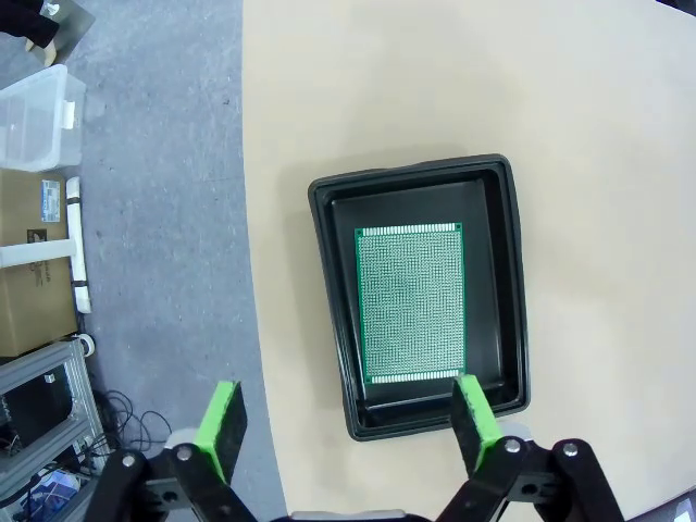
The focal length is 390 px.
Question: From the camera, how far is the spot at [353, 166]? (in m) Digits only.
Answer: 0.279

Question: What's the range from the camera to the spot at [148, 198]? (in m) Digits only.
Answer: 1.164

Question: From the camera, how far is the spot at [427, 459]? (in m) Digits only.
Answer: 0.306

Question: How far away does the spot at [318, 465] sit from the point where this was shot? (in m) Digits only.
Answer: 0.309

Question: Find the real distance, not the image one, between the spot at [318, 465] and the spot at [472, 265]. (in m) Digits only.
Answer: 0.212

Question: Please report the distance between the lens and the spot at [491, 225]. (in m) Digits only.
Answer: 0.276

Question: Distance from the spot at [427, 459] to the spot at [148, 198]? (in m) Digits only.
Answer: 1.190

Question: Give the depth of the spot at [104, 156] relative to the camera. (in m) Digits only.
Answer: 1.151

